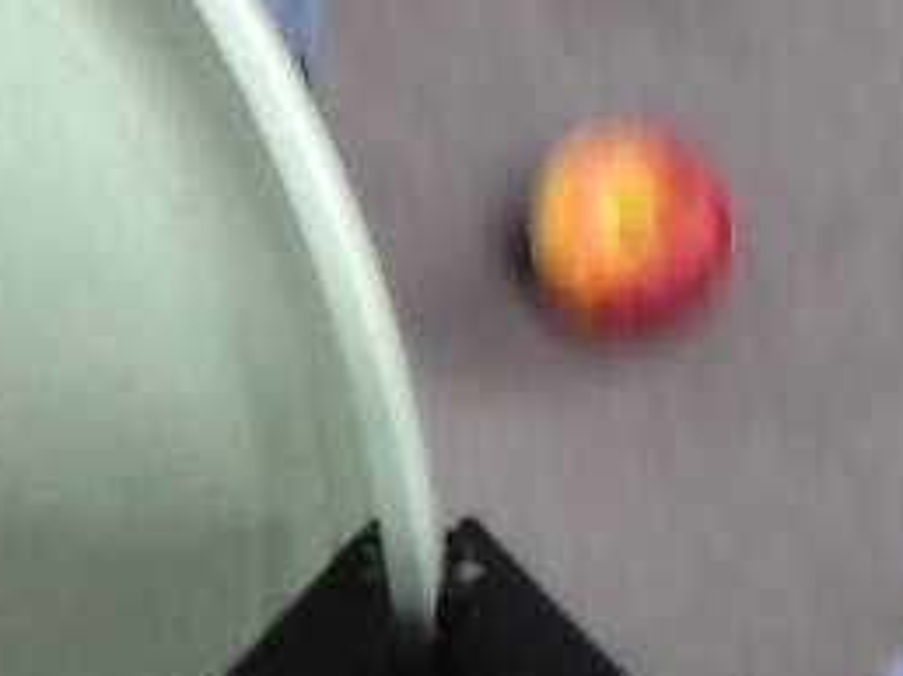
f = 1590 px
I need the width of the apple.
Answer:
0.074 metres
Depth reading at the apple?
Answer:
0.590 metres
